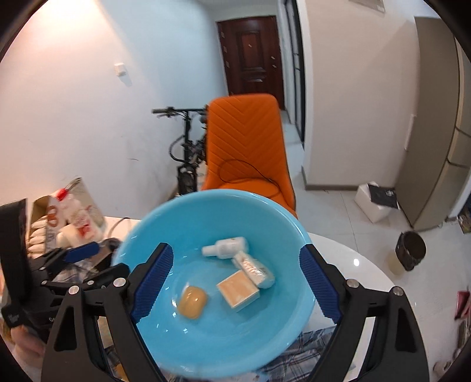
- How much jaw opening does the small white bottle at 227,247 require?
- Probably around 3.9 cm.
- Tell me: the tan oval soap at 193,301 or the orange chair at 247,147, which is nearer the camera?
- The tan oval soap is closer to the camera.
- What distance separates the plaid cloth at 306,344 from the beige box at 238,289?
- That's roughly 14.5 cm.
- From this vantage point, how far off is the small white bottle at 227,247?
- The depth is 33.2 cm.
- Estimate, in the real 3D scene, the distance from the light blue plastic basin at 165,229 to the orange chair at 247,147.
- Somewhere around 68.6 cm.
